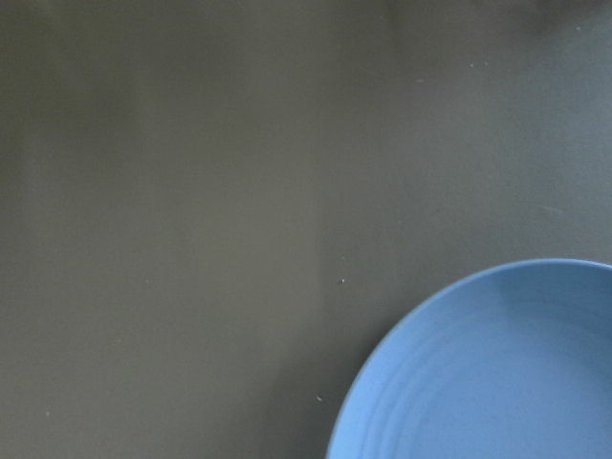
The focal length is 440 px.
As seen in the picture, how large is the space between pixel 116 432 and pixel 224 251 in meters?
0.10

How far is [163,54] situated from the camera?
246mm

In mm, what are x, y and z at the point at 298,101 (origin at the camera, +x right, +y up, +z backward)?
(-4, 72, -246)

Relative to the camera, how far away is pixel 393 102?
0.25 meters

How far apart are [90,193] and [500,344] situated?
0.749 feet

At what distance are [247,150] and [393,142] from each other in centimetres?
8.0

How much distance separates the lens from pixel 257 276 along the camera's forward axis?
23.5 cm

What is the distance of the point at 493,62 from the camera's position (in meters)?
0.25

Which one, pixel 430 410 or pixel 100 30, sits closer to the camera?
pixel 430 410

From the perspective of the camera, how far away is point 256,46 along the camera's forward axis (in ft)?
0.81

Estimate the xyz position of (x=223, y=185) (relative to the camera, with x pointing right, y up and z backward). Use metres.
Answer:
(-0.045, 0.025, -0.239)

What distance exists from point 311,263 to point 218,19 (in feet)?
0.48

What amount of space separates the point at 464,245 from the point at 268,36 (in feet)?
0.52

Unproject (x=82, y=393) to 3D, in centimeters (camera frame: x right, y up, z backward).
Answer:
(-11.3, -8.2, -22.5)

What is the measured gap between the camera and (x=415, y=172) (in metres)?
0.24

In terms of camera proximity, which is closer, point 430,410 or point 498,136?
point 430,410

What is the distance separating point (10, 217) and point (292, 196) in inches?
5.85

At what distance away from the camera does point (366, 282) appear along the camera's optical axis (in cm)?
23.6

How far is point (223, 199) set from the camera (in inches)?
9.38

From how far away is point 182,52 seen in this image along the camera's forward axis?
24.6 centimetres
